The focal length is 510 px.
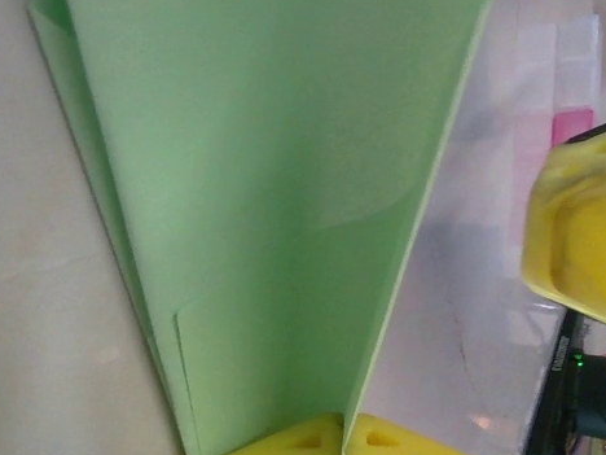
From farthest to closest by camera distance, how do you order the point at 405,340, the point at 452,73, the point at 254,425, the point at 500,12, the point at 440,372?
1. the point at 500,12
2. the point at 440,372
3. the point at 405,340
4. the point at 254,425
5. the point at 452,73

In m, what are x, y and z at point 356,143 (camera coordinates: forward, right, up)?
(0.067, 0.007, 0.011)

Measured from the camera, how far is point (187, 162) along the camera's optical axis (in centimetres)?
6.6

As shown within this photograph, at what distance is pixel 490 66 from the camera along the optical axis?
7.76 inches

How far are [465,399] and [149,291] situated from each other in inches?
6.20

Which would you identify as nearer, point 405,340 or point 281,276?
point 281,276

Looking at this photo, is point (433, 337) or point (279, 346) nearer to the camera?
point (279, 346)

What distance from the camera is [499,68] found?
208mm

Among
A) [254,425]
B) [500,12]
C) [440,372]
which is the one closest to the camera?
[254,425]

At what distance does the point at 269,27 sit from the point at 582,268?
0.181ft

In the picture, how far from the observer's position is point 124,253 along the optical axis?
65 millimetres

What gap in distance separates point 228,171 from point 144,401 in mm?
33

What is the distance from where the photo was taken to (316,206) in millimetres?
72

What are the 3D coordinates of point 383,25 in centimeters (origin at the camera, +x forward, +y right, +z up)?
(6.1, 1.0, 2.4)

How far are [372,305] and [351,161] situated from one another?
21mm

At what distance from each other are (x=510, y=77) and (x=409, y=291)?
0.135 metres

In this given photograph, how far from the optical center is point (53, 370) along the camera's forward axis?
0.059 m

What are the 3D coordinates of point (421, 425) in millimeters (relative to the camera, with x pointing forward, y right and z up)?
(152, 37, -61)

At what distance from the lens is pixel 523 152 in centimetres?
25.0

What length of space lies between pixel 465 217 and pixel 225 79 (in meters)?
0.133

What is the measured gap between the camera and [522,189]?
0.251 meters

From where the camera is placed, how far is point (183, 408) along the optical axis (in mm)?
72
